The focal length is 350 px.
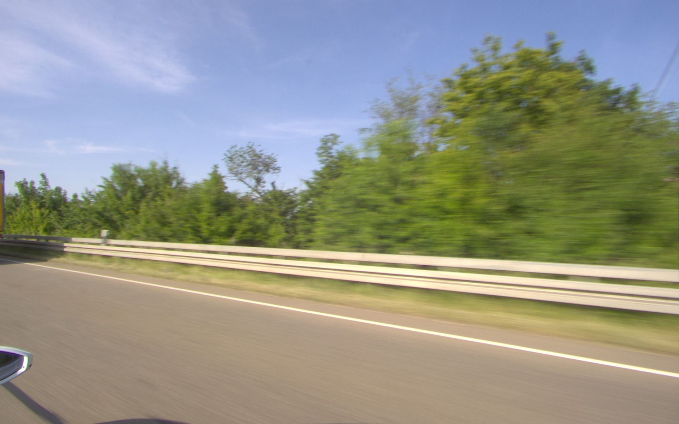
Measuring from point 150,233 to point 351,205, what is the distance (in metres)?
10.4

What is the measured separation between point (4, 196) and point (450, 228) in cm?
1528

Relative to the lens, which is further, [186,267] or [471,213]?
[186,267]

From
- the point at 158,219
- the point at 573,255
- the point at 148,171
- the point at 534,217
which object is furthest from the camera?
the point at 148,171

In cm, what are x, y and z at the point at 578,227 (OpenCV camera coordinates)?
(522, 19, 761)

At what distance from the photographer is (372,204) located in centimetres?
1118

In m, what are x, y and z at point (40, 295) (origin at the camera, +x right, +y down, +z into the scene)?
(-6.15, 1.53, 7.13)

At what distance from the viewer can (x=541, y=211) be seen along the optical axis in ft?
27.9

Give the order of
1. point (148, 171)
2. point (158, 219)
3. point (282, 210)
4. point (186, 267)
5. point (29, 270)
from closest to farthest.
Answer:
point (186, 267)
point (29, 270)
point (158, 219)
point (148, 171)
point (282, 210)

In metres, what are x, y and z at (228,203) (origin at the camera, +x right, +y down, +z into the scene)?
(-5.28, -0.67, 16.52)

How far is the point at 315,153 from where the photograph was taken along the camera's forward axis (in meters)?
27.9

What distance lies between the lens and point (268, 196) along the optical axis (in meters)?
31.5

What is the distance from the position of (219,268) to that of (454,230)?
6.15 meters

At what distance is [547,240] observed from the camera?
8.33 metres

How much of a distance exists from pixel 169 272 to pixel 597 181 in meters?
11.2

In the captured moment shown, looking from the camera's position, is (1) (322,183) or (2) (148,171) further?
(1) (322,183)

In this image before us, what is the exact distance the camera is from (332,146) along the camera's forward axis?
2759 centimetres

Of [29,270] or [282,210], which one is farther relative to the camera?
[282,210]

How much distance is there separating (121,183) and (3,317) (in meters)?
15.8

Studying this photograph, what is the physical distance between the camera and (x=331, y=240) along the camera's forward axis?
463 inches

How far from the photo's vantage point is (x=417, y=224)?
953 cm

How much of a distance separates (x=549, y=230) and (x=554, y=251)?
27.8 inches

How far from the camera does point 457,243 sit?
28.2ft
